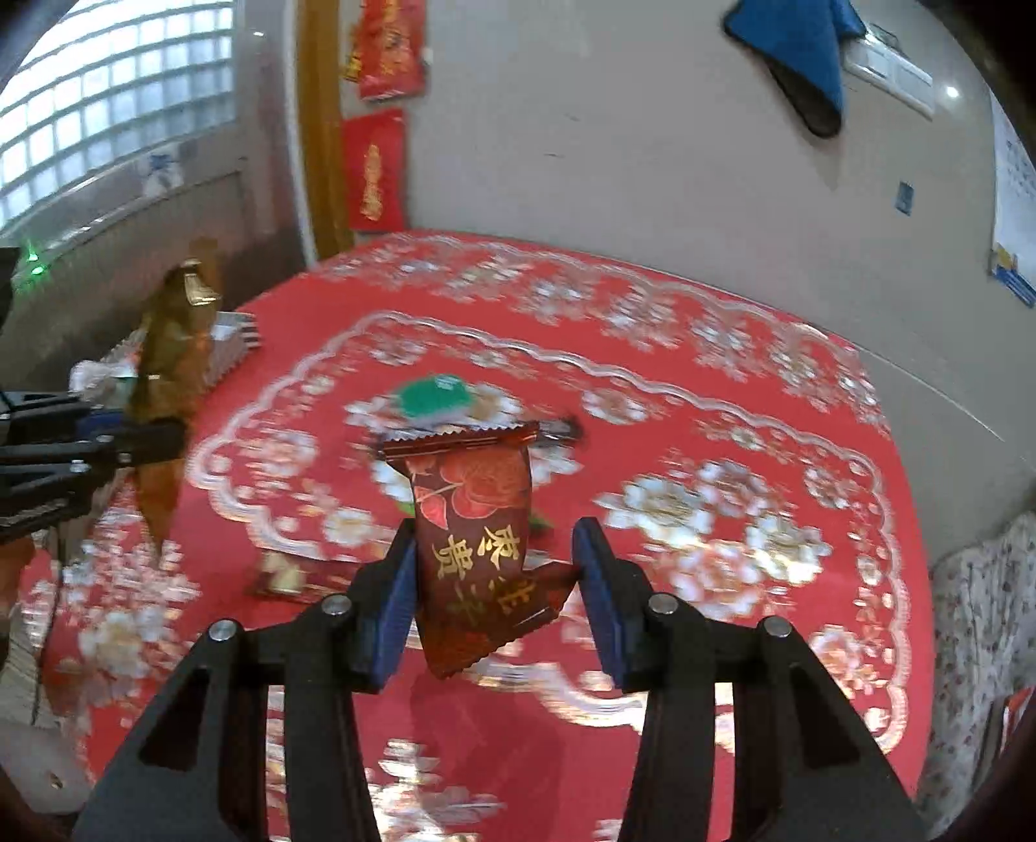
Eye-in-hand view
Which vertical direction in the frame gets the green snack packet near <440, 399> over to the red foil packet near <480, 598>?
down

In this gripper camera view, is the green snack packet near <440, 399> narrow enough to fit between fingers that open to 3 inches?
yep

depth relative to the camera, the red foil packet near <480, 598> vs the green snack packet near <440, 399>: farther or closer?
closer

